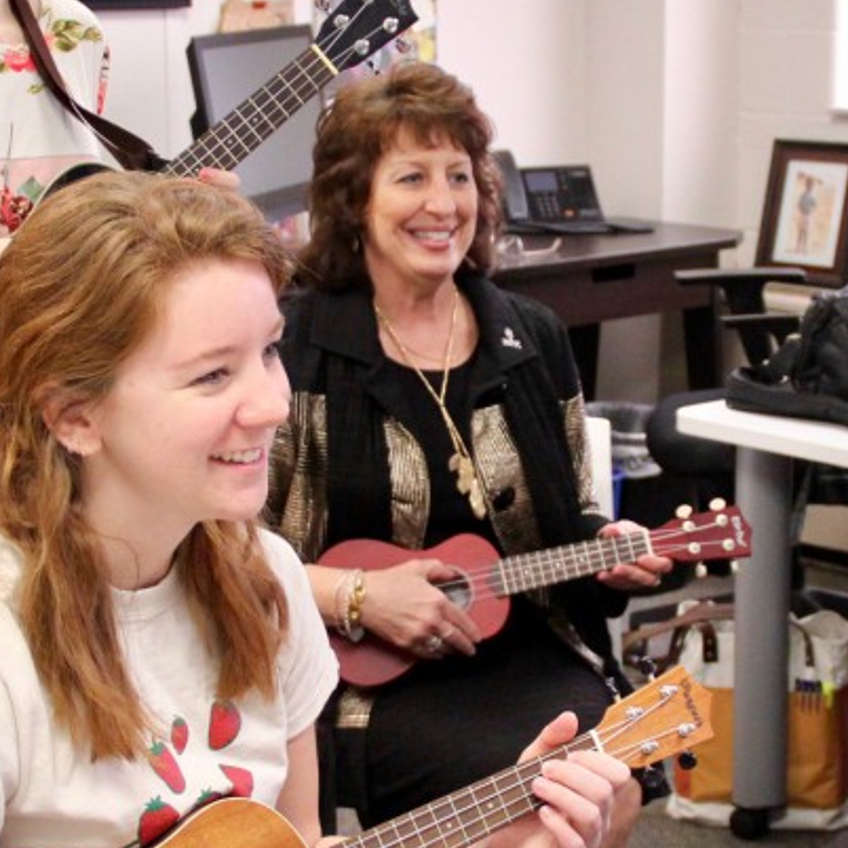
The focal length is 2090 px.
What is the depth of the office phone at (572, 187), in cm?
484.8
